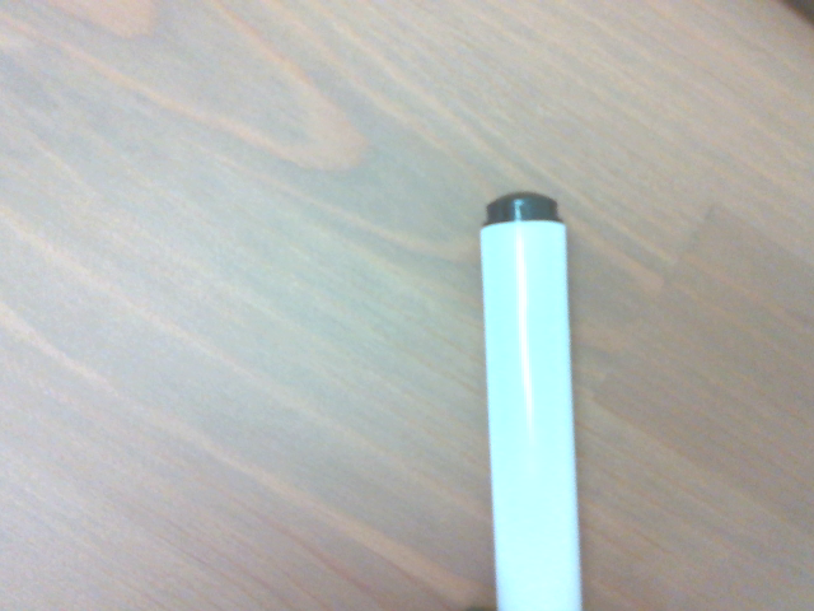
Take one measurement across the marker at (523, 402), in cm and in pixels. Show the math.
Real span: about 1.4 cm
Edge pixels: (489, 404), (571, 400)
Span in the image = sqrt((571 - 489)^2 + (404 - 400)^2) = 82 px
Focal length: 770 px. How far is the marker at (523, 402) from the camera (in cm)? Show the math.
Distance = focal length * real span / span in the image = 770 * 1.4 / 82 = 13.1 cm
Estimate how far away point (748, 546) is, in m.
0.15
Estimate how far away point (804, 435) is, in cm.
14.7
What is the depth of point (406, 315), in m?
0.14
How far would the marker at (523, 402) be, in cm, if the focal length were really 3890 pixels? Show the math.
Distance = focal length * real span / span in the image = 3890 * 1.4 / 82 = 66.4 cm
